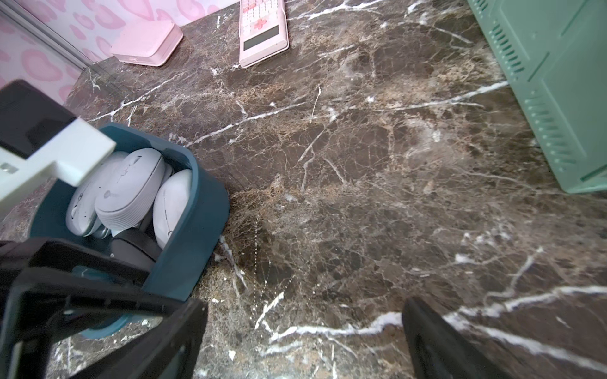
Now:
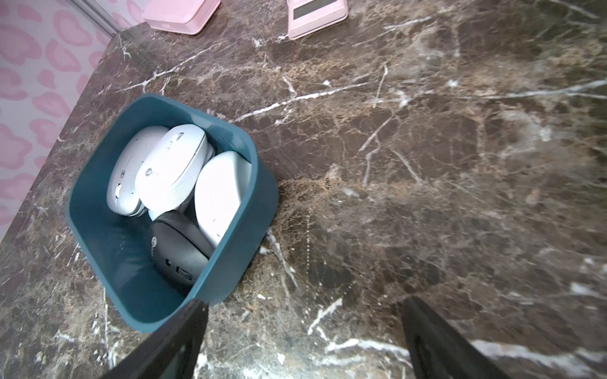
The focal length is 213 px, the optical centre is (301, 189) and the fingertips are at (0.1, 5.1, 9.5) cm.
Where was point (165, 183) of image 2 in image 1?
[123, 203]
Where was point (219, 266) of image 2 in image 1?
[167, 272]
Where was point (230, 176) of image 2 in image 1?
[183, 192]
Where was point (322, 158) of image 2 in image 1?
[268, 170]
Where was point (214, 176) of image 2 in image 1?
[170, 193]
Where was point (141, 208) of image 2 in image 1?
[95, 227]
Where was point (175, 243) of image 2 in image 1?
[134, 258]
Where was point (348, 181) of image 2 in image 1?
[289, 188]
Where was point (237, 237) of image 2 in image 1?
[181, 246]
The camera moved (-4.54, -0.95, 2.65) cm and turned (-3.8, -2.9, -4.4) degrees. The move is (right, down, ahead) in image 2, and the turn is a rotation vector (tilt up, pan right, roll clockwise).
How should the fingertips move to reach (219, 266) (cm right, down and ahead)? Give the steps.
Same point in image 1: (167, 272)
Lens distortion: small
Corrected for the turn = (167, 272) rotated by (3.8, 2.9, 4.4) degrees = (179, 244)
Shift in x = 179 - 219 = -40 px
Pixels from centre = 179 - 301 = -122 px
Depth = (focal length · move right - pixels from centre · move ahead) / shift = (213 · (-4.54) - (-122) · 2.65) / (-40) = (-967.02 - (-323.3)) / (-40) = -643.72 / (-40) = 16.1 cm
Right of the camera ≈ -6.1 cm
Down from the camera ≈ 5.4 cm
Offset = (right, down, depth) - fingertips = (-6.1, 5.4, 16.1) - (0.1, 5.1, 9.5) = (-6.2, 0.3, 6.6) cm
Between the fingers? no
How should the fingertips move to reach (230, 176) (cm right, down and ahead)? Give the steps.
Same point in image 1: (183, 192)
Lens distortion: small
Corrected for the turn = (183, 192) rotated by (3.8, 2.9, 4.4) degrees = (197, 170)
Shift in x = 197 - 230 = -33 px
Pixels from centre = 197 - 301 = -104 px
Depth = (focal length · move right - pixels from centre · move ahead) / shift = (213 · (-4.54) - (-104) · 2.65) / (-33) = (-967.02 - (-275.6)) / (-33) = -691.42 / (-33) = 21.0 cm
Right of the camera = (x - centre x) · depth / focal length = (230 - 301) · 21.0 / 213 = -7.0 cm
Down from the camera = (y - centre y) · depth / focal length = (176 - 189) · 21.0 / 213 = -1.3 cm
Offset = (right, down, depth) - fingertips = (-7.0, -1.3, 21.0) - (0.1, 5.1, 9.5) = (-7.1, -6.4, 11.5) cm
Between the fingers? no
